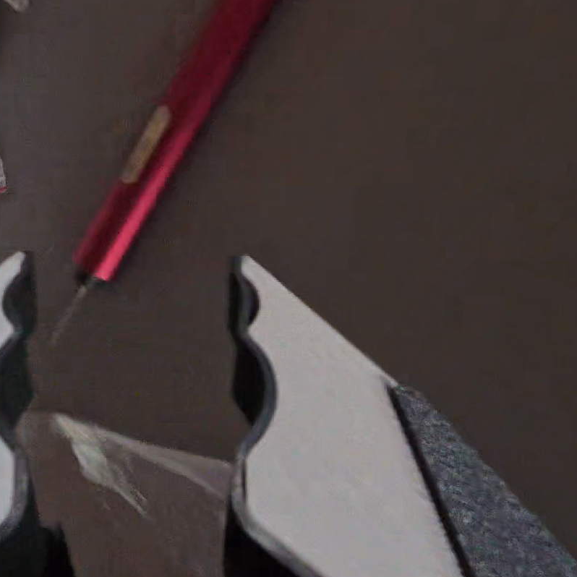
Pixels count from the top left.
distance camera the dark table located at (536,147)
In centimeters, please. 21.1 cm
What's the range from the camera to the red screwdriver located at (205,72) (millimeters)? 217 mm
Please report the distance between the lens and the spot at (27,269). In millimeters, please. 121 mm
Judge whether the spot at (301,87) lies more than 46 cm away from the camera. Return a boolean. False
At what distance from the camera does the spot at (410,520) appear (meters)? 0.076 m
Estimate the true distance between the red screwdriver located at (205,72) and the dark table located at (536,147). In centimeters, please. 11.1 cm
